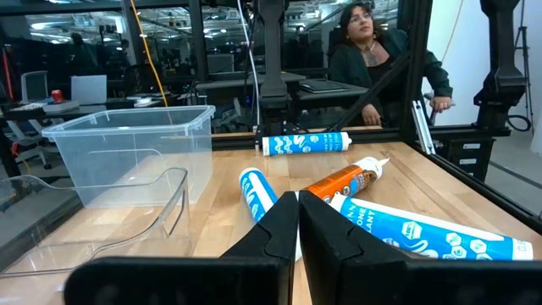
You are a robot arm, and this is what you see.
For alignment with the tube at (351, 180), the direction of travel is right.
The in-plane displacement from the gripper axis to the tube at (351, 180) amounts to 4.8 inches right and 5.8 inches down.
